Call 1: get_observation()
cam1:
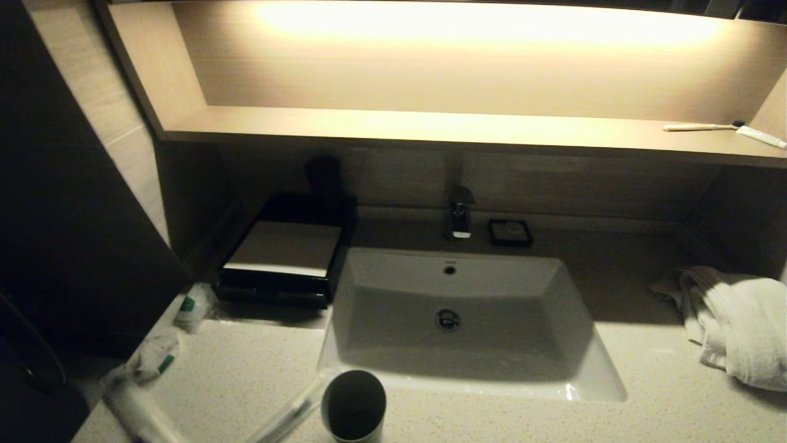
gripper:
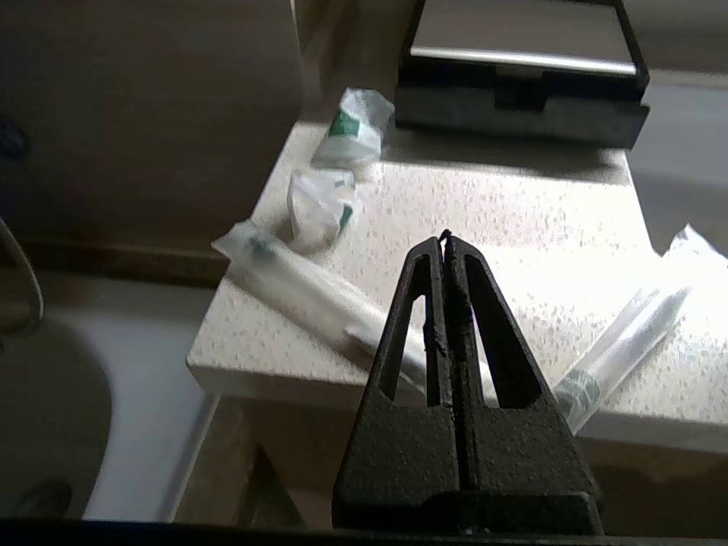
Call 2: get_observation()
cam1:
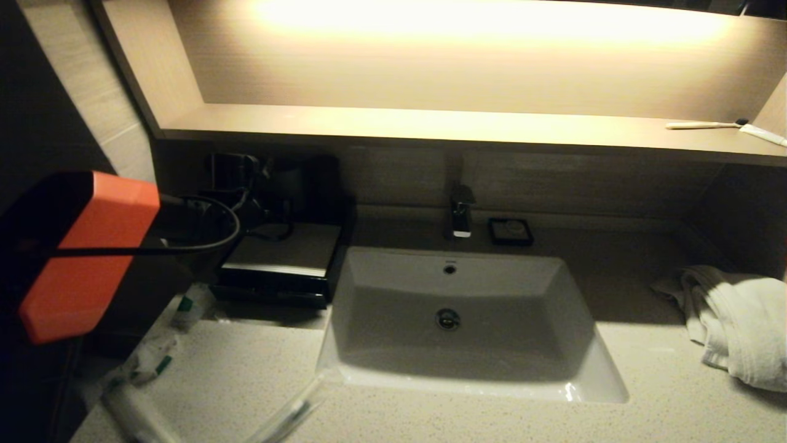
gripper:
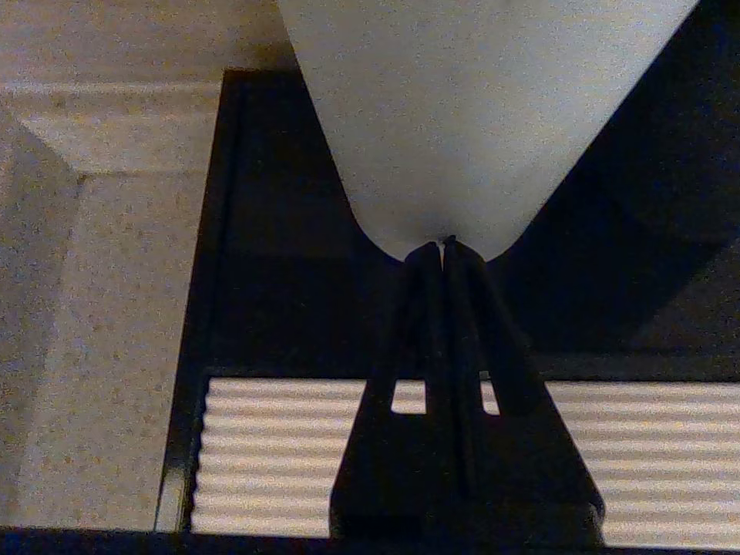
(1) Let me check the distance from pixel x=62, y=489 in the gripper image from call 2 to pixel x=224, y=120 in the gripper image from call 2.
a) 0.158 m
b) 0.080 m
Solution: a
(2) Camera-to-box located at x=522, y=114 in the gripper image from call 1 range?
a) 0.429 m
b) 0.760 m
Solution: a
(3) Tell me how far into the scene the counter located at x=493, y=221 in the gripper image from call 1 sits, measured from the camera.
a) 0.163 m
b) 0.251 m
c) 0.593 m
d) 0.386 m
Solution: d
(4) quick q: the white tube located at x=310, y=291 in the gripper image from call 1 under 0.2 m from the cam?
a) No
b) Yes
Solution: a
